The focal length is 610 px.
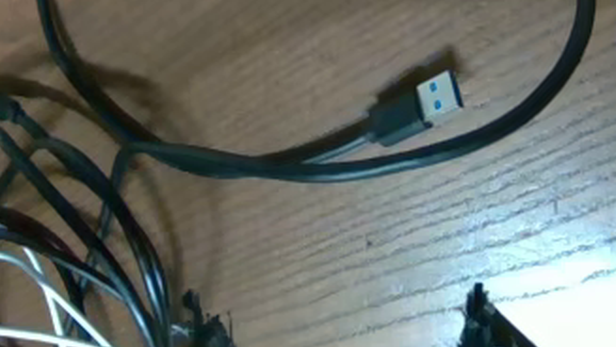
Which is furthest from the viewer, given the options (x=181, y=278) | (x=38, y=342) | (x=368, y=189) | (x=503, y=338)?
(x=38, y=342)

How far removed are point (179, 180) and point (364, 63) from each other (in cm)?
8.8

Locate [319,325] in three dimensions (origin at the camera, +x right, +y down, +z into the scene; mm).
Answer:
(5, 56, 231)

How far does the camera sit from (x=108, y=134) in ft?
0.81

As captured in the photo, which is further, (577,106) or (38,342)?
(38,342)

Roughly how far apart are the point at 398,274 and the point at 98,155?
12.9cm

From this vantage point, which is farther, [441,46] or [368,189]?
[368,189]

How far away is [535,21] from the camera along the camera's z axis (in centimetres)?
17.5

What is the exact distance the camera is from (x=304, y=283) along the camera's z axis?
22.9 cm

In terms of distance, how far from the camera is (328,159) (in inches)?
8.35

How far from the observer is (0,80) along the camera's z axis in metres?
0.26

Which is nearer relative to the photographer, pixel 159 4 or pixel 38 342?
pixel 159 4

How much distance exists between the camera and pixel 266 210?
0.23 m

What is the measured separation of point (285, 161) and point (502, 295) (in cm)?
8.7

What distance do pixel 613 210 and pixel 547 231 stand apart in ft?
0.07

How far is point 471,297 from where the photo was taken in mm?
205

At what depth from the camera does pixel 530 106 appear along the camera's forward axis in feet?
0.59

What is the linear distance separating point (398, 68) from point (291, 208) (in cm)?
6.5

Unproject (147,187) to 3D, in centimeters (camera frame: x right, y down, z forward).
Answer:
(-6.3, 0.5, 24.5)

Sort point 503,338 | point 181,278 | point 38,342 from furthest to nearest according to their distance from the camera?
point 38,342 → point 181,278 → point 503,338

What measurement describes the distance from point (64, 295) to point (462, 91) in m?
0.19

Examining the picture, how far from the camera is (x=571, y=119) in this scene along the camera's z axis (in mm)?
179

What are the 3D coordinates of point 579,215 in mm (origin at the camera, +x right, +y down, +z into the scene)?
(84, 13, 185)
